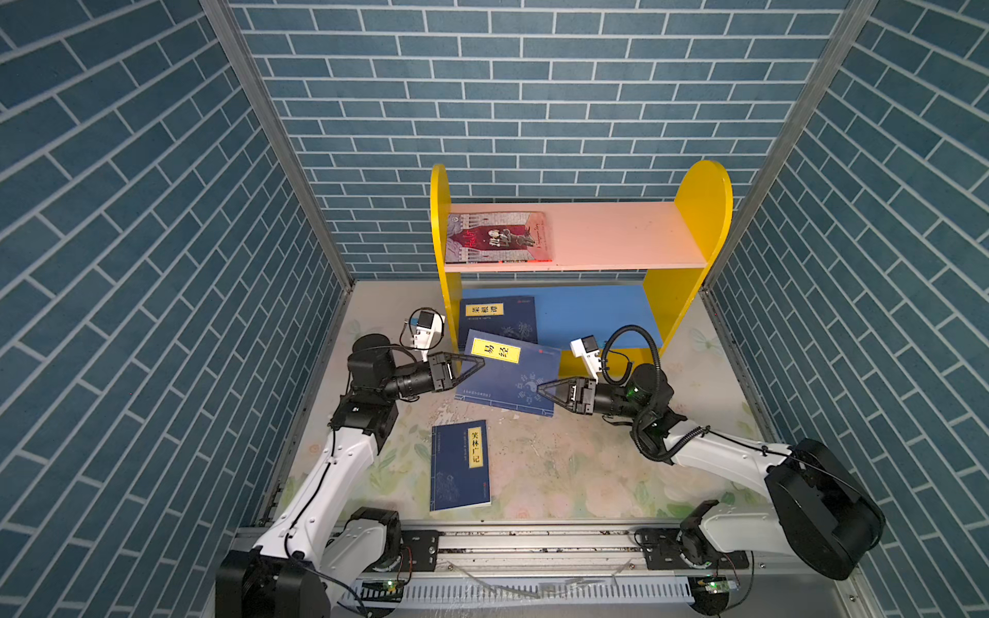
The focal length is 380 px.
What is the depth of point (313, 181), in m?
1.020
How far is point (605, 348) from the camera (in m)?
0.725
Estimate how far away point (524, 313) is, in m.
0.927
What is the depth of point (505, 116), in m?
0.887
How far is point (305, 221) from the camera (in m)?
1.063
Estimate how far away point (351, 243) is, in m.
1.181
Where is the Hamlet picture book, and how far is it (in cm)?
(484, 237), 73.8 cm
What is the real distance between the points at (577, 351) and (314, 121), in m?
0.814
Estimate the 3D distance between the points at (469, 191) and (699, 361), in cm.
79.7
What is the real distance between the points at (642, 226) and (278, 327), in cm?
87.2
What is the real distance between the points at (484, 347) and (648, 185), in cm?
67.9
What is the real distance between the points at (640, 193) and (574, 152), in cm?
22.8
